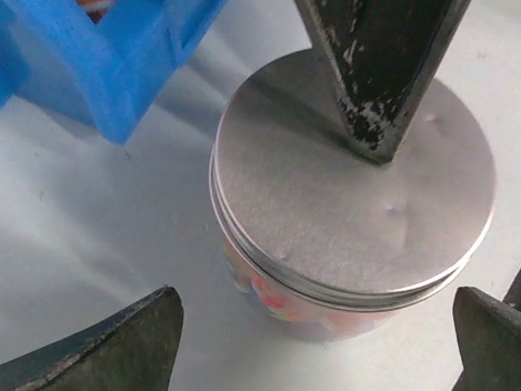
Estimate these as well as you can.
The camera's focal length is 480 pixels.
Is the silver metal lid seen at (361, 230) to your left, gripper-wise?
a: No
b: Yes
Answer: a: No
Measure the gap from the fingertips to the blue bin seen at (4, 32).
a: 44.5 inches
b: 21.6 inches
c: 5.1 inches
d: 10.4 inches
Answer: c: 5.1 inches
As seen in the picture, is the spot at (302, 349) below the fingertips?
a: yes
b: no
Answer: a: yes
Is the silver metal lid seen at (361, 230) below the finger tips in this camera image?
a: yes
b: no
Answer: b: no
